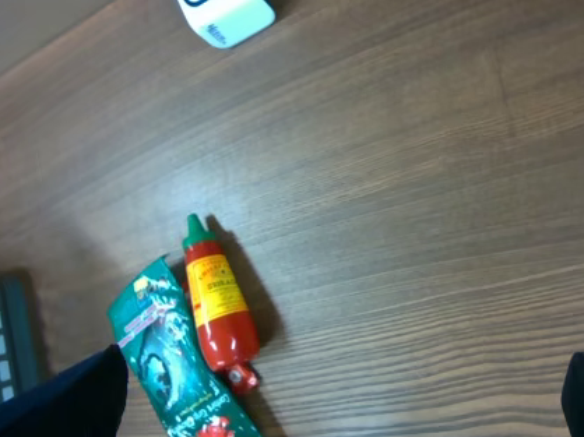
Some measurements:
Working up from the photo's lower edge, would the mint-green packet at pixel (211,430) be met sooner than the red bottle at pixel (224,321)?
Yes.
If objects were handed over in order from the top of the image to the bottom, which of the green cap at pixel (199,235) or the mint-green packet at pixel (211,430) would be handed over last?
The mint-green packet.
